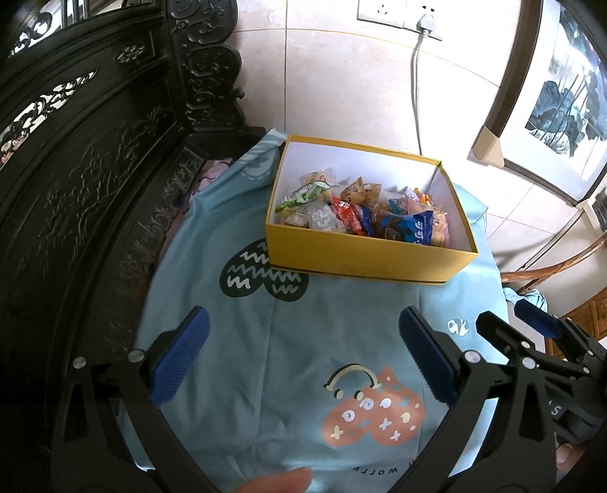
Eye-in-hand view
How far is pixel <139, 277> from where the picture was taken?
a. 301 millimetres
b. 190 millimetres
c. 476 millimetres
a. 301 millimetres

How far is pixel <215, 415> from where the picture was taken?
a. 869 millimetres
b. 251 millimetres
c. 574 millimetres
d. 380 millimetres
b. 251 millimetres

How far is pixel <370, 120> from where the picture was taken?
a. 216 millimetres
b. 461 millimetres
b. 461 millimetres

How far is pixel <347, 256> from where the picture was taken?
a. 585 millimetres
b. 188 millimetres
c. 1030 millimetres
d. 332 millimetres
d. 332 millimetres

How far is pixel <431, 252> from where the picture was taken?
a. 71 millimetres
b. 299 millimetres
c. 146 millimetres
b. 299 millimetres

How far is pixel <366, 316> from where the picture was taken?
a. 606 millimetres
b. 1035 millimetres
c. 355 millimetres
c. 355 millimetres

